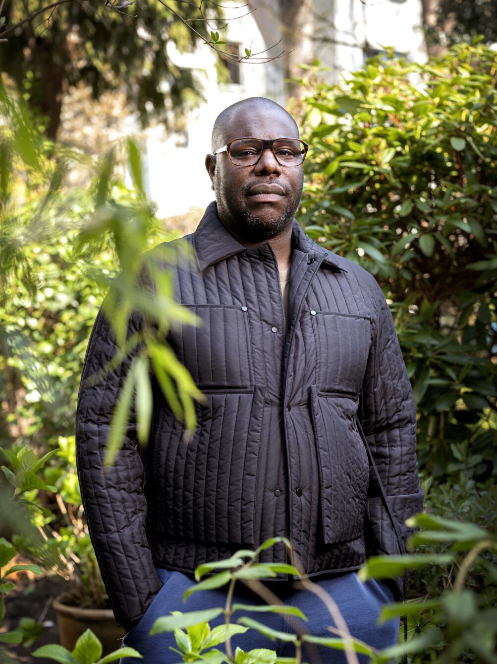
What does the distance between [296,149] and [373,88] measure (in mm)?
1721

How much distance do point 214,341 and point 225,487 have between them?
0.38 m

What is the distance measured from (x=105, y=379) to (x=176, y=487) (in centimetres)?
33

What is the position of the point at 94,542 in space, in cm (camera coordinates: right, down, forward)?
(-40, 54, 204)

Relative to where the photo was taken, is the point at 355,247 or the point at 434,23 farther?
the point at 434,23

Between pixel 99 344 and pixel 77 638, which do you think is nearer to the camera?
pixel 99 344

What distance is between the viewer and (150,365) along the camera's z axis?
1987 millimetres

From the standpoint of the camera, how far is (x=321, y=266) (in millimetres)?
2369

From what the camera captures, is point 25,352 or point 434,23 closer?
point 25,352

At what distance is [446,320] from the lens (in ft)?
14.5

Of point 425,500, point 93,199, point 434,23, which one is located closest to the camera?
point 93,199

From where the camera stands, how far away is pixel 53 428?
5.58 meters

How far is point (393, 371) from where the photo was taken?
7.92ft

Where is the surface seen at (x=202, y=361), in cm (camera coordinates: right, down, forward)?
(-12, 8, 208)

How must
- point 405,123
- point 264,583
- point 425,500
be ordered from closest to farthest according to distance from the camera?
point 264,583 < point 425,500 < point 405,123

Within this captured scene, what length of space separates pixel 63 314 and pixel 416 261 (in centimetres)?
283

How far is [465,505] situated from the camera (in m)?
2.69

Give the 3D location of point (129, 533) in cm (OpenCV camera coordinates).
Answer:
(-30, 51, 201)

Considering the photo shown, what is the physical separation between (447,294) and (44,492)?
3.73 m

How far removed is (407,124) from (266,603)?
2.37 m

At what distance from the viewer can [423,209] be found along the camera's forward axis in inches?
134

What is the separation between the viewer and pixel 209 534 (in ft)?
6.56

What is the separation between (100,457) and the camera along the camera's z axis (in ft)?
6.70
